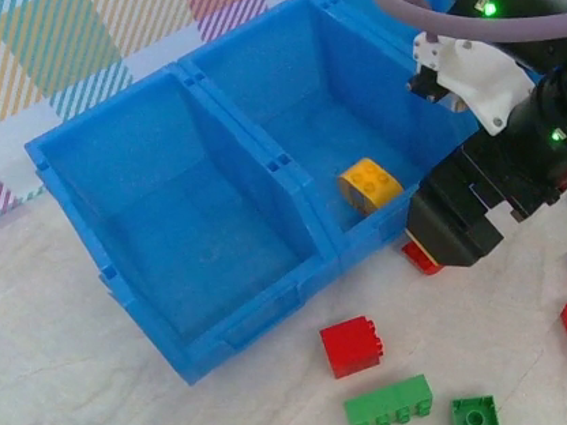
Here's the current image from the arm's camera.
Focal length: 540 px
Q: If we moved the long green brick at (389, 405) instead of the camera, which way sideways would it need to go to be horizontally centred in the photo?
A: left
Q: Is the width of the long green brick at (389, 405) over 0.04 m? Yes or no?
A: No.
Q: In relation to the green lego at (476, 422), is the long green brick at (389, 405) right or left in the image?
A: left
